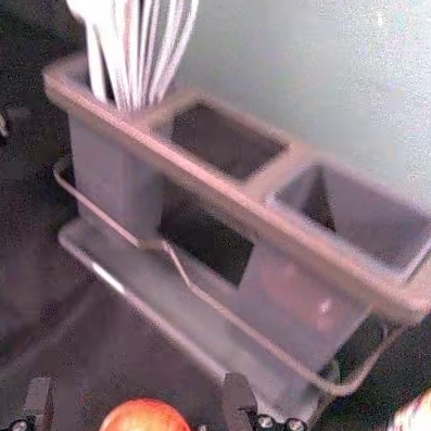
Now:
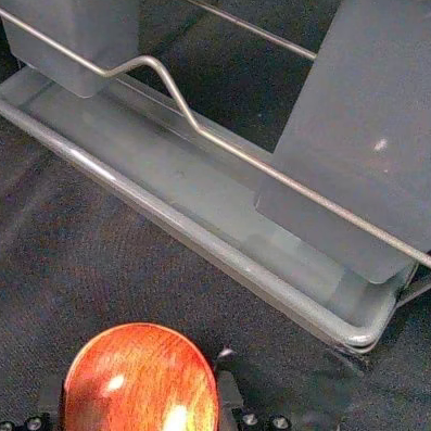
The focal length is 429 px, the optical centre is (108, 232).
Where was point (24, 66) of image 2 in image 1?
[85, 219]
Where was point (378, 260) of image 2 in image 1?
[293, 371]
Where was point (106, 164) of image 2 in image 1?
[133, 290]
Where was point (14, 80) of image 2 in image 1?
[77, 227]
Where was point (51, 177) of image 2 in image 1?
[93, 294]
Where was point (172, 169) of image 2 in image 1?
[176, 298]
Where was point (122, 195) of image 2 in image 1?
[141, 312]
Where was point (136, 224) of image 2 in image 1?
[148, 332]
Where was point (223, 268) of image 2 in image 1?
[206, 370]
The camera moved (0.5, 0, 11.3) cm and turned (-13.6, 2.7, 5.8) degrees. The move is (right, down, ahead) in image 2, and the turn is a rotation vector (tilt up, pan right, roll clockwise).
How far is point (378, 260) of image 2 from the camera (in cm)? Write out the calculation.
In image 1: (293, 371)
Lens distortion: small
With the camera's turn undone = (293, 371) rotated by (13.6, -2.7, -5.8) degrees = (270, 246)
Parallax in x = 270 - 378 = -108 px
Pixels from centre = 270 - 108 = 162 px
Depth = (focal length * move right - pixels from centre * move ahead) / parallax = (429 * 0.5 - 162 * 11.3) / (-108) = (214.5 - 1830.6) / (-108) = -1616.1 / (-108) = 15.0 cm
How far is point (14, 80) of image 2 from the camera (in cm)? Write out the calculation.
In image 1: (77, 227)
Lens distortion: small
With the camera's turn undone = (77, 227) rotated by (13.6, -2.7, -5.8) degrees = (50, 127)
Parallax in y = 127 - 80 = 47 px
Pixels from centre = 127 - 232 = -105 px
Depth = (focal length * move down - pixels from centre * move ahead) / parallax = (429 * 0 - (-105) * 11.3) / 47 = (0 - (-1186.5)) / 47 = 1186.5 / 47 = 25.2 cm
